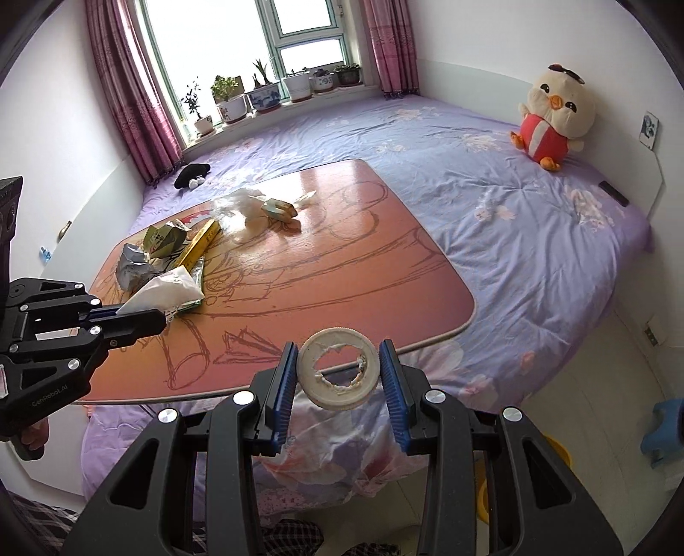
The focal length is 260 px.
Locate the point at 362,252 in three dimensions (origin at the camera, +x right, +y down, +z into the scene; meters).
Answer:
(0.021, -0.028, 0.264)

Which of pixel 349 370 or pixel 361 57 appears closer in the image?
pixel 349 370

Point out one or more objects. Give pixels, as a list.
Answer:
- blue stool [663, 432]
- white plastic ring lid [338, 369]

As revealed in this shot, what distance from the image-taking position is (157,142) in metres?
1.19

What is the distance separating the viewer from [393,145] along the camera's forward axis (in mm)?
1079

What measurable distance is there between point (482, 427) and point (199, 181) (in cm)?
151.4

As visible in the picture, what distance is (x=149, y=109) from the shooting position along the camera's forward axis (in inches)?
40.59

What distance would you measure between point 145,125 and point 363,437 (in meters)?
1.88

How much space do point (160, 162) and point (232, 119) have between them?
57.1 cm

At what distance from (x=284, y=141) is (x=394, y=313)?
4.828ft

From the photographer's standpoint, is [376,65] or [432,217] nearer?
[432,217]

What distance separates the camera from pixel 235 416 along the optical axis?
0.223 ft

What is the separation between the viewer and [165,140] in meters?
1.24

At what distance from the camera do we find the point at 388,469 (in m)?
0.35

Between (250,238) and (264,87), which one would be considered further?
(264,87)

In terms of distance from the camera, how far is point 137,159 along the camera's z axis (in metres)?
1.17

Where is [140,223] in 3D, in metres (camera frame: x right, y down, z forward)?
(-1.049, -0.304, 1.059)

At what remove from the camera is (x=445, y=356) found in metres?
0.42
